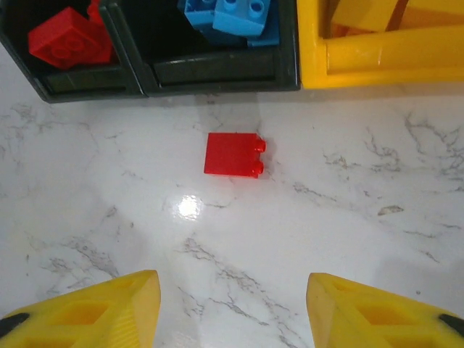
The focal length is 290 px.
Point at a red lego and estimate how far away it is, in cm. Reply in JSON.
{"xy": [233, 154], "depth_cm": 20.7}
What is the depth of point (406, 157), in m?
0.181
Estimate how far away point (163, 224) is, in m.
0.238
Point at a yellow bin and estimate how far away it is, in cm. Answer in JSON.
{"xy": [392, 64], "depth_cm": 15.8}
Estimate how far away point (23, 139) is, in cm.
31.9
